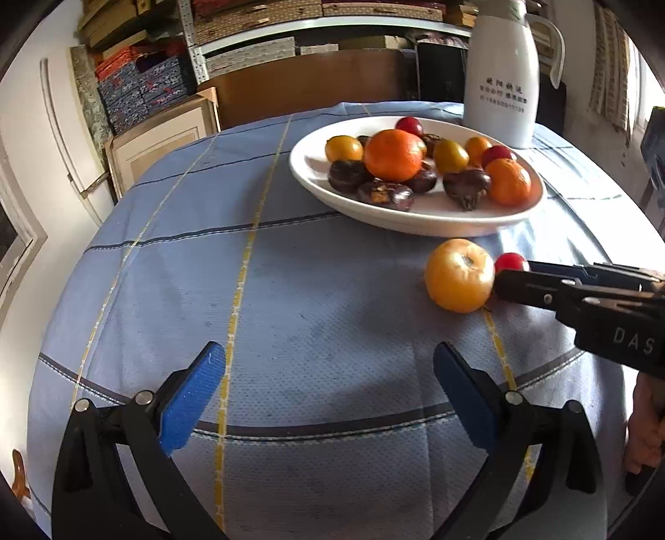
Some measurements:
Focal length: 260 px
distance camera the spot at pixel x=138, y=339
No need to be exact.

About 15cm.

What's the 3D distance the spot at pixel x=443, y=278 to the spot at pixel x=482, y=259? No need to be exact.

About 3cm.

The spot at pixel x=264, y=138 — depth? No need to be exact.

About 39cm.

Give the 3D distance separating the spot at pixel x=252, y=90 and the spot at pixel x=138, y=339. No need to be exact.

About 109cm.

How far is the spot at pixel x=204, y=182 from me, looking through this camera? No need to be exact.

About 30cm.

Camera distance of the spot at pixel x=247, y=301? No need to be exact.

About 16cm.

